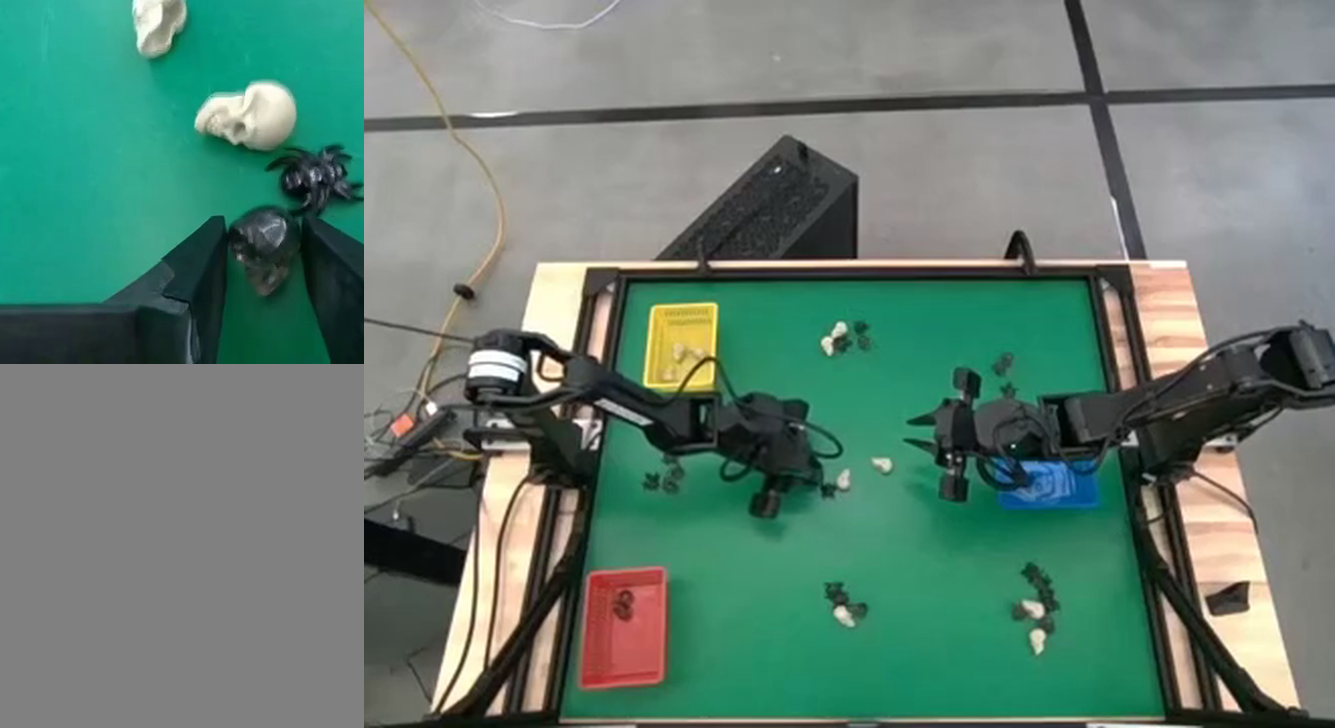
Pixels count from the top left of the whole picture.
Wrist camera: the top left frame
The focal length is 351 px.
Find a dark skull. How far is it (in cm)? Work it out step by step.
Location: (262, 246)
Edge pixels: (247, 213), (288, 274)
Span in the image = sqrt((288 - 247)**2 + (274 - 213)**2) = 73 px
Real span ~ 2.1 cm
Depth = focal length * real span / span in the image = 351 * 2.1 / 73 = 10.1 cm
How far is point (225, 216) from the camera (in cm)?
11.3
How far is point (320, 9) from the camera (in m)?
0.155
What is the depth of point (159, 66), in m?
0.147
